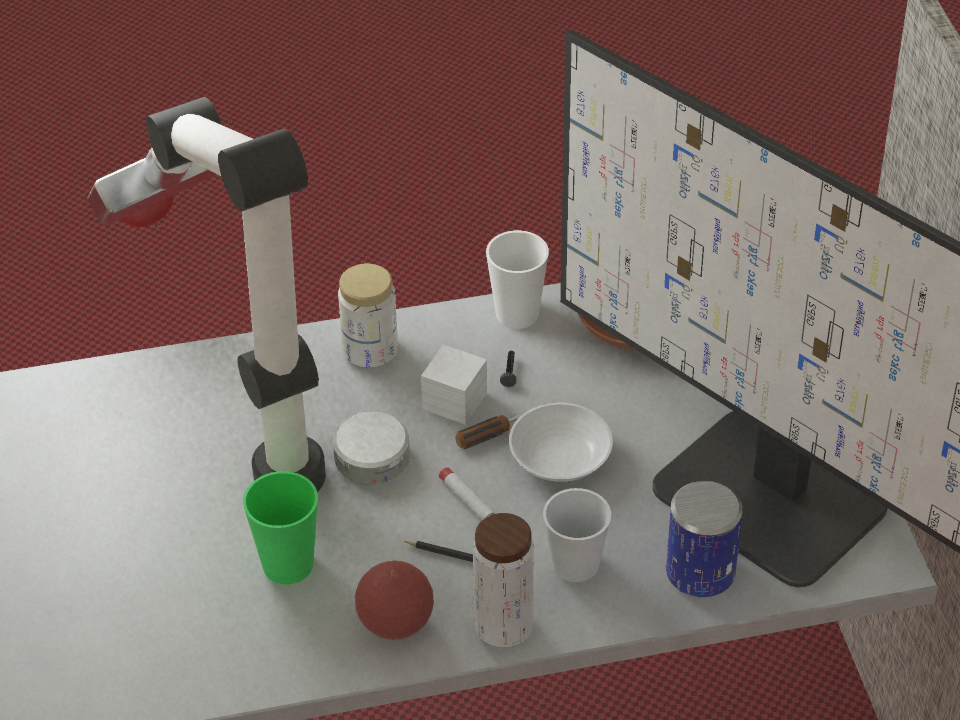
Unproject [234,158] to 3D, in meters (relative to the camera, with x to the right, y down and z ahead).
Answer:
(-0.231, -0.190, 2.065)

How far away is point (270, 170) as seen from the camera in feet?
6.795

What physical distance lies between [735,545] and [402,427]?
16.06 inches

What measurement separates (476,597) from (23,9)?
2345 mm

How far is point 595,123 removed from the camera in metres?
2.264

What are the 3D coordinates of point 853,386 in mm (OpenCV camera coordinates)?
(374, 27, 2198)

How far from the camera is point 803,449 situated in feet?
7.593

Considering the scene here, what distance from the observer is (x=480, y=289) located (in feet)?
11.975

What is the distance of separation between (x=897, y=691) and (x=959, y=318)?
3.352 ft

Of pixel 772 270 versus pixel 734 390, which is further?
pixel 734 390

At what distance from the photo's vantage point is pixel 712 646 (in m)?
3.127

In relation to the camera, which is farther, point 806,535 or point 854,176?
point 854,176

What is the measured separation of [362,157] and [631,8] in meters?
0.660

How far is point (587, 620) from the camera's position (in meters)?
2.299

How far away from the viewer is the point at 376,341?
252.7 cm

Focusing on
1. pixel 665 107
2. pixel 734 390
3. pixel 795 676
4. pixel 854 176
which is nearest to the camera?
pixel 665 107

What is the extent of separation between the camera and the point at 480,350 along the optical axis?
2580 millimetres
